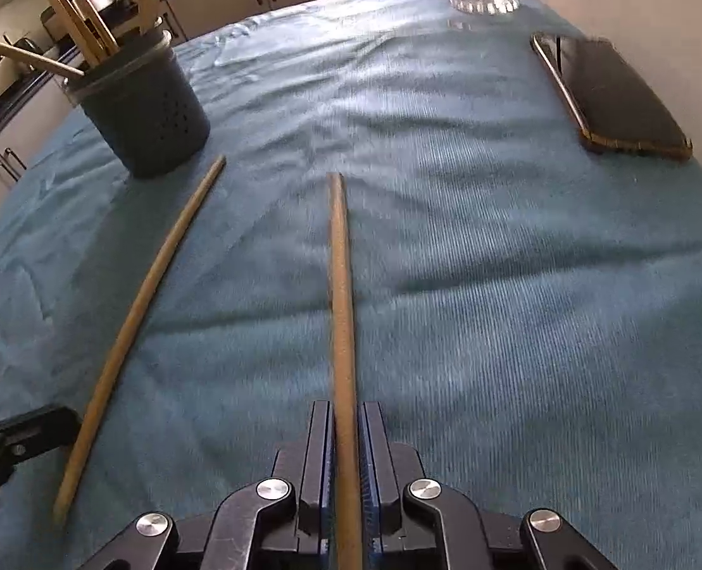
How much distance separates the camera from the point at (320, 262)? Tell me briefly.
Approximately 17.0 cm.
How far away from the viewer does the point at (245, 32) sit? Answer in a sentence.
I'd say 41.5 cm.
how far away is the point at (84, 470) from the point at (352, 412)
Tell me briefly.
roughly 13.3 cm
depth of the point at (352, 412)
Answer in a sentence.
Its depth is about 12.7 cm.
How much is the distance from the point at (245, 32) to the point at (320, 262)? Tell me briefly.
Straight line: 42.2 cm.
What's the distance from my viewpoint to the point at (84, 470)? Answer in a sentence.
It's roughly 13.5 cm from the lens.
